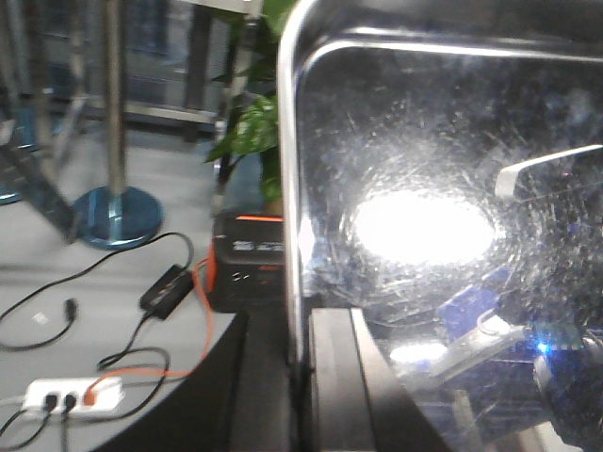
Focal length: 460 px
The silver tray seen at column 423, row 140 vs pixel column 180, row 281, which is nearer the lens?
The silver tray seen at column 423, row 140 is nearer.
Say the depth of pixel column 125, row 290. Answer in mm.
It's roughly 1365 mm from the lens.
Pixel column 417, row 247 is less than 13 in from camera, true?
yep
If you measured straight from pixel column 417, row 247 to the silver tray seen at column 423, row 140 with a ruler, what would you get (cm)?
Just about 4.3 cm.
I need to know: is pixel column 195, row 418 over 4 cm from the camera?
yep
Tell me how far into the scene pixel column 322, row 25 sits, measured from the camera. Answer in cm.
Close to 17.1 cm.
